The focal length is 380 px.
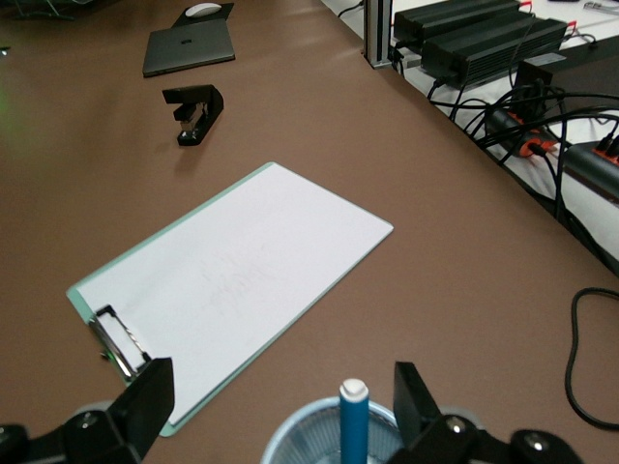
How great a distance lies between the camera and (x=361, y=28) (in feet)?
3.072

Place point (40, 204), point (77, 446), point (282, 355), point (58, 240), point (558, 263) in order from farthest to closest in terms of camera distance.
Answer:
point (40, 204) > point (58, 240) > point (558, 263) > point (282, 355) > point (77, 446)

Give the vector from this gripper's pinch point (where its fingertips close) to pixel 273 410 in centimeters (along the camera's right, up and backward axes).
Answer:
(-2.1, -8.5, -14.2)

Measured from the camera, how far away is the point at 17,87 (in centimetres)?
87.5

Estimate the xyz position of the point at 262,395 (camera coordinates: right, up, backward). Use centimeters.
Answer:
(-4.2, -13.7, -31.5)

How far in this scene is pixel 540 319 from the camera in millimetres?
338

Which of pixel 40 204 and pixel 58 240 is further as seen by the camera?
pixel 40 204

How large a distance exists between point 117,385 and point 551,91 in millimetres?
599

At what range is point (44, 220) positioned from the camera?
1.673 feet

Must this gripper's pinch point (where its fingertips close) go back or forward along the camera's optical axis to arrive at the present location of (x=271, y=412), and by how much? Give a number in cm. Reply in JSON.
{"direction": "forward", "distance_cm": 14.1}

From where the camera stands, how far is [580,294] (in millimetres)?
350

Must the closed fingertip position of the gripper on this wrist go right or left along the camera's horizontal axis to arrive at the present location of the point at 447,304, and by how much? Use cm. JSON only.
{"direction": "right", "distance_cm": 14.1}

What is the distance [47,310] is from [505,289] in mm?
476

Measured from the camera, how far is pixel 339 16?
1.015m

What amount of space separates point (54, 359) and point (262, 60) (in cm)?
72.0

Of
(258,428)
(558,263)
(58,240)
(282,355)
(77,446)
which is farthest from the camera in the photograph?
(58,240)

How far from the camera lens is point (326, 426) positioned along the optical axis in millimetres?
223

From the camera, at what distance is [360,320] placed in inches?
14.02

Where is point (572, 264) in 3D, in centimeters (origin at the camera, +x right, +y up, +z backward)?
(26.5, -3.1, -37.7)

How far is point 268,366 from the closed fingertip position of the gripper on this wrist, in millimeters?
181

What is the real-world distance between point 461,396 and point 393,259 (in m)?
0.152

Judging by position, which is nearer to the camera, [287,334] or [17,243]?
[287,334]

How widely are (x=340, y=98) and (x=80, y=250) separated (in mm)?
484

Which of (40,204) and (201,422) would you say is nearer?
(201,422)

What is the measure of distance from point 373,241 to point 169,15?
1.164m

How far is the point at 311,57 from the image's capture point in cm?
82.4

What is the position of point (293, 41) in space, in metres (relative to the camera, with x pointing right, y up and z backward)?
(-0.045, 0.472, -0.910)
